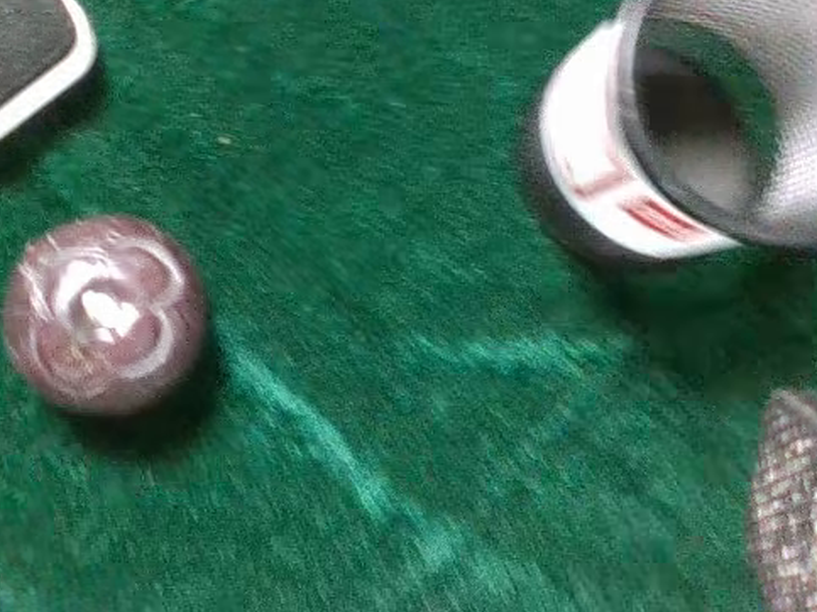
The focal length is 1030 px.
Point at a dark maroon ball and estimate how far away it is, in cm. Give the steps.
Pixel: (105, 300)
Edges: (4, 315), (205, 315)
Apparent size = 205 - 4 = 201 px
True size ≈ 5.6 cm
Distance from the camera = focal length × true size / apparent size = 1030 × 5.6 / 201 = 28.7 cm
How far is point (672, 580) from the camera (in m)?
0.341
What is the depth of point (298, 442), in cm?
33.6
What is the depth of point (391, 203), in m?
0.354
